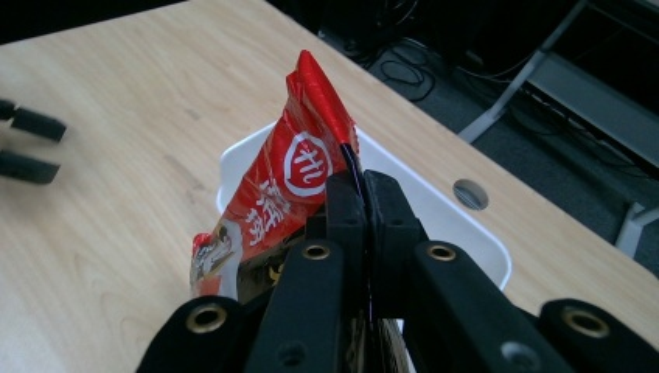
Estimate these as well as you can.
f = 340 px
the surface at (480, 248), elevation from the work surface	8.2 centimetres.
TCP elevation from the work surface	22.3 centimetres.
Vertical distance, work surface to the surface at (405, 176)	8.8 centimetres.
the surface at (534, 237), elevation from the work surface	0.0 centimetres.
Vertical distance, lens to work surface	31.3 centimetres.
